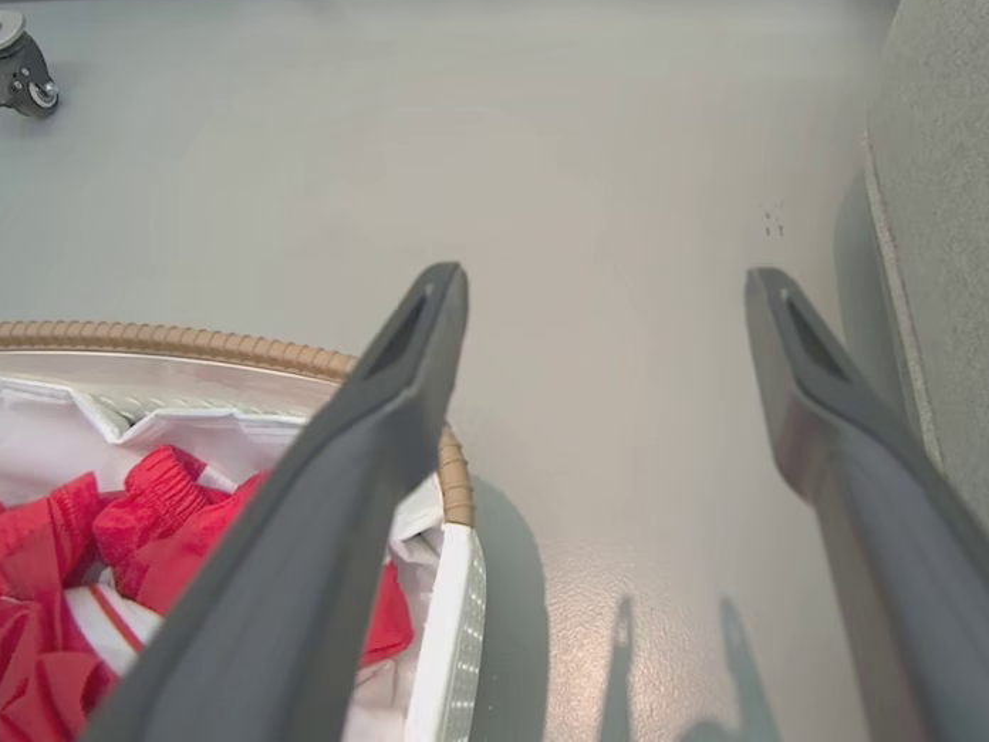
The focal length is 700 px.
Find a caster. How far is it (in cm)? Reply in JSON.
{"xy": [20, 90], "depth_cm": 57.6}
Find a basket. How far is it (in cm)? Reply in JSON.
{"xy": [141, 367], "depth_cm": 29.9}
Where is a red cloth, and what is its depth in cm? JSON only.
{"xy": [90, 526], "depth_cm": 29.4}
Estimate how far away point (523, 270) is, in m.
0.484
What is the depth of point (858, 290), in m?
0.454
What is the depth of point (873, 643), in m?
0.066
